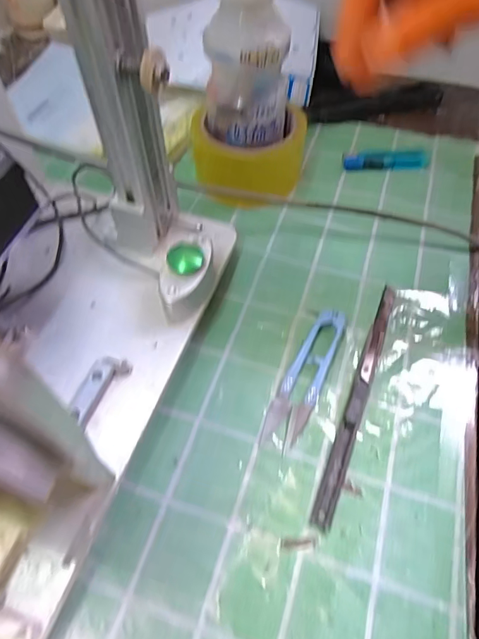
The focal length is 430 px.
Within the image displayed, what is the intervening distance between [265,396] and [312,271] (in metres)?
0.109

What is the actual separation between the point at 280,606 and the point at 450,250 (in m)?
0.278

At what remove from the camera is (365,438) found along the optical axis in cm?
25.7

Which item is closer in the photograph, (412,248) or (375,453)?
(375,453)

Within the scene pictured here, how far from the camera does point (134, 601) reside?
210 mm

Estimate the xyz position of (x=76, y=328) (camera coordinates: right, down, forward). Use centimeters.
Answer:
(-10.5, 0.6, 27.3)

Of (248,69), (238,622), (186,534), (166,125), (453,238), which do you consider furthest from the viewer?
(166,125)

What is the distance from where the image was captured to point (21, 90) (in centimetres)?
42.1

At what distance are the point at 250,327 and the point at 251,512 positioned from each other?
120 mm

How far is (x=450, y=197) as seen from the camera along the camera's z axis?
0.375 meters

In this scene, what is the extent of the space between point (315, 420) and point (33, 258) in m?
0.227

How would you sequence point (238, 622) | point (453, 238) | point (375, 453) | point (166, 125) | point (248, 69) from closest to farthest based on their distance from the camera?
point (238, 622) < point (375, 453) < point (248, 69) < point (453, 238) < point (166, 125)

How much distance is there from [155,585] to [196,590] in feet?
0.070

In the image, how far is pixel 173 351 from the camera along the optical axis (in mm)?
267

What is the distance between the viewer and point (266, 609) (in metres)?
0.208

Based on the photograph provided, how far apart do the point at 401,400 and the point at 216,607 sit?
0.158 meters

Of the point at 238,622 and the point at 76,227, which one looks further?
the point at 76,227

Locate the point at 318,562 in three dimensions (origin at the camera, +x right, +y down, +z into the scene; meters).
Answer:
(0.041, 0.126, 0.220)

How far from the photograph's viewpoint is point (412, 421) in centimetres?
26.3

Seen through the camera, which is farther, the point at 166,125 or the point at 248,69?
the point at 166,125

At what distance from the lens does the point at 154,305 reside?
282 mm

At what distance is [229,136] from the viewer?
0.342m

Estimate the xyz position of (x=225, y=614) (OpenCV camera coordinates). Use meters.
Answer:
(-0.007, 0.143, 0.207)
